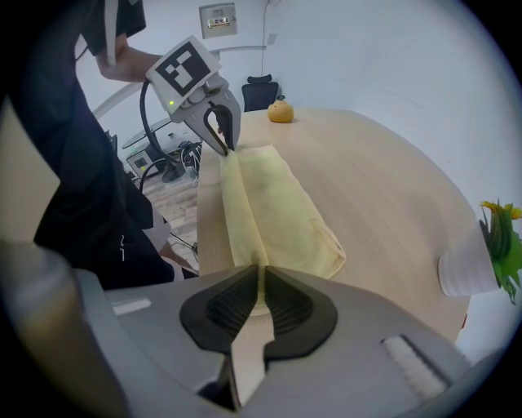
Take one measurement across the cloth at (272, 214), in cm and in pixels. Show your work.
True size ≈ 12.2 cm
Opposite edges: (227, 222), (315, 208)
Apparent size = √((315 − 227)² + (222 − 208)²) = 89 px
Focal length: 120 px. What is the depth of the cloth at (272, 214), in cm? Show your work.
Distance = focal length × true size ÷ apparent size = 120 × 12.2 ÷ 89 = 16.4 cm
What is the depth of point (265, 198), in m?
0.18
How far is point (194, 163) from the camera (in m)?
1.27
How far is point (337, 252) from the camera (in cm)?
12.7
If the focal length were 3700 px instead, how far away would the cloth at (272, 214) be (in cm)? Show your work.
Distance = focal length × true size ÷ apparent size = 3700 × 12.2 ÷ 89 = 507.2 cm
